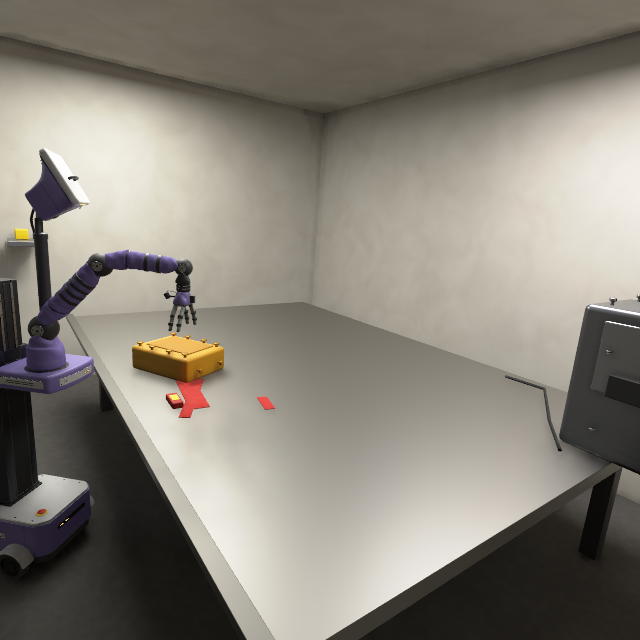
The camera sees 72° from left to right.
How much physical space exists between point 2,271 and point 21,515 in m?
2.50

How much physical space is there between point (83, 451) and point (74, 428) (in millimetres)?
373

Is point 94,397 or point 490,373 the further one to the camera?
point 94,397

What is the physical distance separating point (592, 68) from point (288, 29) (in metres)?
1.96

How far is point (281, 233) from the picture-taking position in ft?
16.61

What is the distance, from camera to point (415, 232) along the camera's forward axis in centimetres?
404.9

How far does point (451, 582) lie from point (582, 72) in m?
3.12

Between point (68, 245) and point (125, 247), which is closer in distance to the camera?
point (68, 245)

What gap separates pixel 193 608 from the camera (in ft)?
5.93

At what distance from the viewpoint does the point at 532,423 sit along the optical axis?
201.7cm

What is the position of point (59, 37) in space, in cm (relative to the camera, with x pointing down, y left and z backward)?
(-211.2, 194.7, -325.6)

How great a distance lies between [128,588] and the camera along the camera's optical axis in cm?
188.0

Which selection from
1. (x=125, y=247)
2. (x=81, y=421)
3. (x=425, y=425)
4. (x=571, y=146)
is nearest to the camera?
(x=425, y=425)

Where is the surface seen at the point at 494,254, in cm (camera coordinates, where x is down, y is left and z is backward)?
(-51.3, -136.7, -341.1)

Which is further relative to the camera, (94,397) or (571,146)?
(94,397)

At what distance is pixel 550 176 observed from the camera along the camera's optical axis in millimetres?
3019

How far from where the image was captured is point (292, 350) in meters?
2.88

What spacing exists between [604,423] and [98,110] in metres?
4.28

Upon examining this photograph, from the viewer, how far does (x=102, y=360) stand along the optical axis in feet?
8.06

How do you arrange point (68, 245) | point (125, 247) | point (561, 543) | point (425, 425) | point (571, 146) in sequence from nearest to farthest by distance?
point (425, 425)
point (561, 543)
point (571, 146)
point (68, 245)
point (125, 247)

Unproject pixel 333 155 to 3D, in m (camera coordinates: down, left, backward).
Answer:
(-1.869, -0.153, -4.948)

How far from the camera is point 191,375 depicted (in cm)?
221.3

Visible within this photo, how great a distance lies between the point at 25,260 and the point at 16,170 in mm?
727
